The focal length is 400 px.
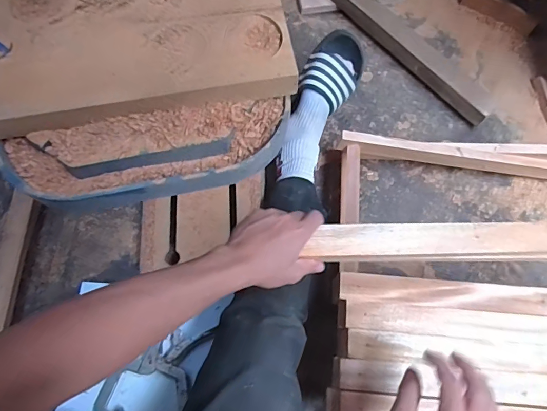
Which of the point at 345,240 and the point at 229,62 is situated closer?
the point at 229,62

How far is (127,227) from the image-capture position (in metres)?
0.797

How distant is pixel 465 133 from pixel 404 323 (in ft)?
1.727

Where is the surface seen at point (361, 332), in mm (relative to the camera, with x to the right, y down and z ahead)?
(127, 183, 572)

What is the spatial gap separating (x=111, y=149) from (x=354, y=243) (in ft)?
1.010

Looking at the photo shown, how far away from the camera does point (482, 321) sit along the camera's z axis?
57.8 centimetres

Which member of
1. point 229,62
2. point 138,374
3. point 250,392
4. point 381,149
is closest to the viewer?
point 229,62

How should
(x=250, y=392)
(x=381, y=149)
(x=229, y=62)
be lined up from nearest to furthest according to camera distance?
(x=229, y=62)
(x=250, y=392)
(x=381, y=149)

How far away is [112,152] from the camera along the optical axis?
1.048ft

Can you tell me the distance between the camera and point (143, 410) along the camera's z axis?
670mm

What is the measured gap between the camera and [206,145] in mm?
330

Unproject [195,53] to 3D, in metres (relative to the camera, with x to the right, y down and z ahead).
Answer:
(-0.064, -0.123, 0.329)

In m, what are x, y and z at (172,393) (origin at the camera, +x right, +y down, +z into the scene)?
(-0.174, 0.323, 0.675)

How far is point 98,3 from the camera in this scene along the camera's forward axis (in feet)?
1.127

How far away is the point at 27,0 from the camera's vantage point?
34.6 cm

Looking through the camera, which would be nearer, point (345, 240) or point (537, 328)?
point (345, 240)

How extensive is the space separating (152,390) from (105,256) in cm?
27.1

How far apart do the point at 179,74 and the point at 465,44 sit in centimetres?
92.1

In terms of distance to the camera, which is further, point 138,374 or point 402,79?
point 402,79

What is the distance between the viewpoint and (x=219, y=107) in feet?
1.078

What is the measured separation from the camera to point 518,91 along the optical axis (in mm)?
943

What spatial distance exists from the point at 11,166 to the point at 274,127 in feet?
0.717

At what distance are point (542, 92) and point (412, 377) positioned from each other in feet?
2.720
